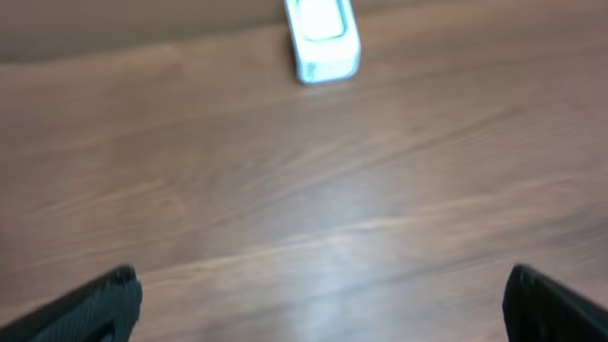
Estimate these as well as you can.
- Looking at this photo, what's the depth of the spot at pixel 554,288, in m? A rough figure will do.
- 0.07 meters
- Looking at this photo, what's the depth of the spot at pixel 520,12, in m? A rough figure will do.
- 0.61 meters
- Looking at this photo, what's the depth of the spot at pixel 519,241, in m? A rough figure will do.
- 0.43 meters
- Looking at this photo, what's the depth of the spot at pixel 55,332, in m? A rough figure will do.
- 0.06 meters
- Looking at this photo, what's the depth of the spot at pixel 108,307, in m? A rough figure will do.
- 0.08 meters
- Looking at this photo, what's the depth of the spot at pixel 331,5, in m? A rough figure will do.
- 0.49 meters
